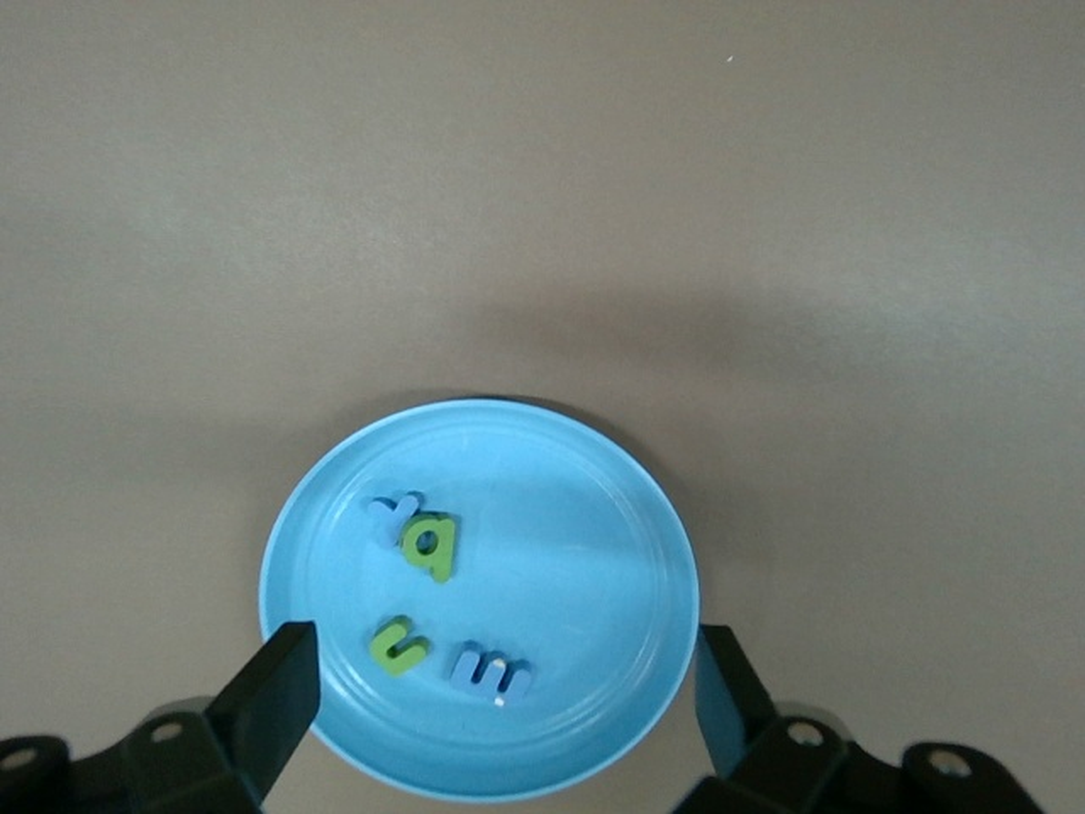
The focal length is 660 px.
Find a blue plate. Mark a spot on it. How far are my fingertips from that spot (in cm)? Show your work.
Where the fingertips would meet: at (506, 662), depth ~ 16.4 cm
Blue plate: at (573, 575), depth ~ 32.1 cm
Forward = object depth - fingertip depth = 32.1 - 16.4 = 15.7 cm
Right of the fingertips ~ 2.3 cm
Down from the fingertips ~ 1.7 cm
Straight-line distance = sqrt(forward**2 + right**2 + down**2) = sqrt(15.7**2 + 2.3**2 + 1.7**2) = 16.0 cm
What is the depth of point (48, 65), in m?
0.27
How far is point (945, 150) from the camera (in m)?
0.29
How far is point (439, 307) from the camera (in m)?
0.30
